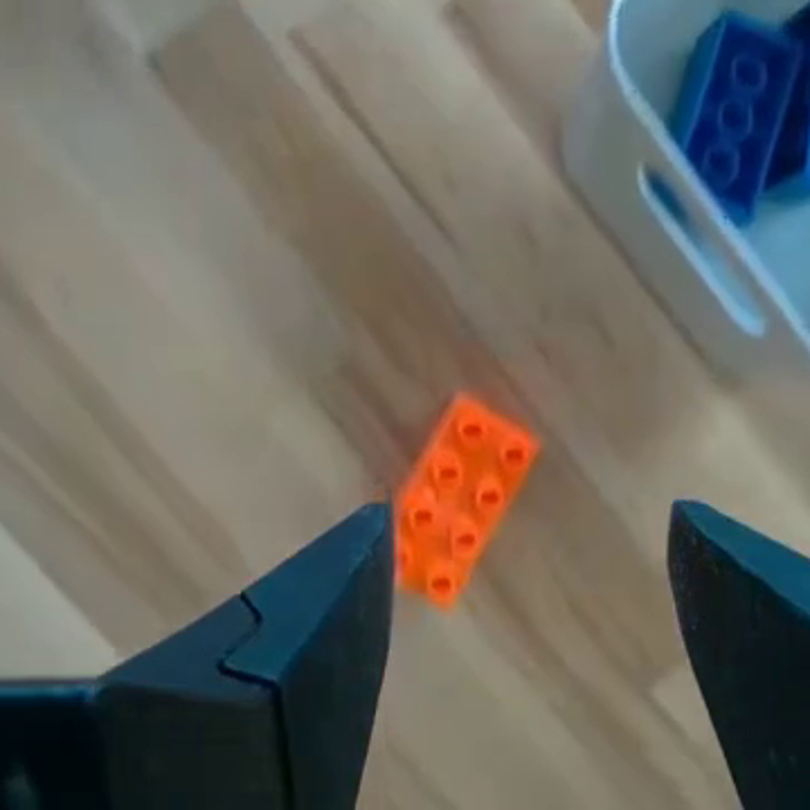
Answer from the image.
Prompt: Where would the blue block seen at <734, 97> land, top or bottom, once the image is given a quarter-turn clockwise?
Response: Bottom.

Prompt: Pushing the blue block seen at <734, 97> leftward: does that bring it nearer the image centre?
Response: Yes.

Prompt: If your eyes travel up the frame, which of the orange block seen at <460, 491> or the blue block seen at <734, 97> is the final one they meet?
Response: The blue block.

